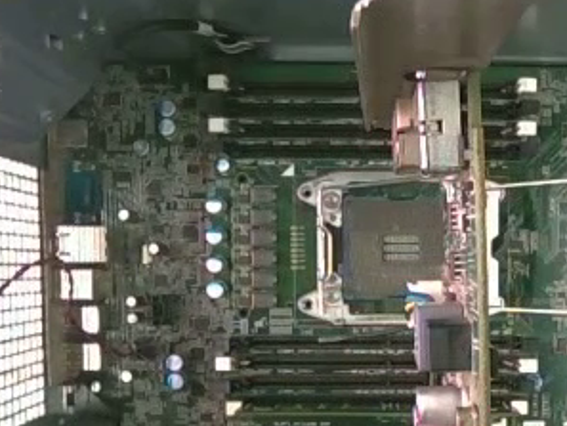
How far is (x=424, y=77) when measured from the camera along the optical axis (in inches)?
4.95

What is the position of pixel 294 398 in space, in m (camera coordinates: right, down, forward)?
(0.006, 0.092, 0.371)

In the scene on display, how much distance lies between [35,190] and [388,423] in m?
0.196

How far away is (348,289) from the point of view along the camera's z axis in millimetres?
373

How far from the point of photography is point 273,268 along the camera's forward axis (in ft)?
1.243

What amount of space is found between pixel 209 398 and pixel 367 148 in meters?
0.148

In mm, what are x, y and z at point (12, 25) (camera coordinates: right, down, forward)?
(-89, -61, 276)

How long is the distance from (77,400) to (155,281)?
6.8 cm

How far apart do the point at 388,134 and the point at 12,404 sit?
8.21 inches

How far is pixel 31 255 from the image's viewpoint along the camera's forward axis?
345 millimetres

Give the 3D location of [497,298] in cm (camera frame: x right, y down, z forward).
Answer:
(10.5, 4.2, 35.9)

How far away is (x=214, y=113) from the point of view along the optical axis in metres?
0.379

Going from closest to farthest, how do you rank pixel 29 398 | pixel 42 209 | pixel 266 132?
1. pixel 29 398
2. pixel 42 209
3. pixel 266 132

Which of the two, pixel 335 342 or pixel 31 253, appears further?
pixel 335 342

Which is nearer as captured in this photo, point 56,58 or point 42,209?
point 56,58

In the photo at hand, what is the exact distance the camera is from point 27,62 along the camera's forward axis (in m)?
0.295

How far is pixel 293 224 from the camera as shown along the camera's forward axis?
0.380m

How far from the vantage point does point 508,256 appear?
14.34 inches

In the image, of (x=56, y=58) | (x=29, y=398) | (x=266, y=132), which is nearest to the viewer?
(x=56, y=58)

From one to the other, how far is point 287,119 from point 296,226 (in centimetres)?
5.2

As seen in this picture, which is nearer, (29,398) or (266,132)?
(29,398)

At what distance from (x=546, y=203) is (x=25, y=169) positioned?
240 mm

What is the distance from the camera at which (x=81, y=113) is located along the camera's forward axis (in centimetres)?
38.3
